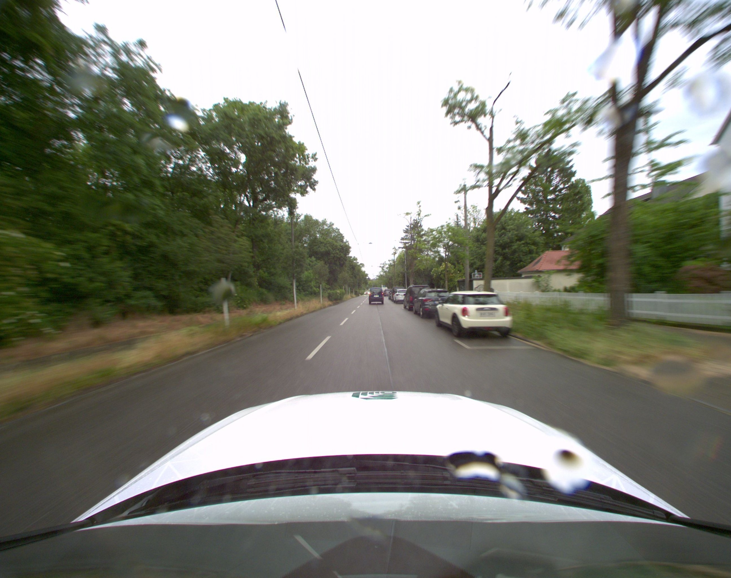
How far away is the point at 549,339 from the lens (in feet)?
23.1

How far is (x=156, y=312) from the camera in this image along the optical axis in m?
15.7

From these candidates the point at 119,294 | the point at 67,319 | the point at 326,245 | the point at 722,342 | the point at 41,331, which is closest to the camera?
the point at 722,342

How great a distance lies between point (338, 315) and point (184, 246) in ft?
30.8

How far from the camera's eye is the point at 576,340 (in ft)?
21.0

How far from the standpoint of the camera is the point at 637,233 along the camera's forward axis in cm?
1007

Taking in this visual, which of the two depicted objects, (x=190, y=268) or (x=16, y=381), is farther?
(x=190, y=268)

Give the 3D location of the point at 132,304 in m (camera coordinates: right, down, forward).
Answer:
(-11.69, 0.84, 13.41)

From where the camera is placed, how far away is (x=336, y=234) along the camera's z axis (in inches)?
2978

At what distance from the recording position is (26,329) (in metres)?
8.48

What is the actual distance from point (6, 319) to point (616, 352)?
14997mm

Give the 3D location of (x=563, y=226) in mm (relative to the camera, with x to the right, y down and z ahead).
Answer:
(8270, -2578, 11698)

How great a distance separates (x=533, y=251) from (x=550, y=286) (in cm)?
1334

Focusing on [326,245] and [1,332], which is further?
[326,245]

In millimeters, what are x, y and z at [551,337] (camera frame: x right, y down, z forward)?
(4432, 1215, 6717)

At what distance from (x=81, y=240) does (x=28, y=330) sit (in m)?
4.35

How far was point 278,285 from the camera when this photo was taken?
33228mm

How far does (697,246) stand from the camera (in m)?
9.36

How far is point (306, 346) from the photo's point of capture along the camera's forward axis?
24.6 ft

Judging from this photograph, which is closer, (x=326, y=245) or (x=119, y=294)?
(x=119, y=294)

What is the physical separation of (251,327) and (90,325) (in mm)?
6573

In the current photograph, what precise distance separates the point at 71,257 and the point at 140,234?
13.6ft

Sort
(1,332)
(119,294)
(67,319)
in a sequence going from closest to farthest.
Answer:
(1,332) < (67,319) < (119,294)
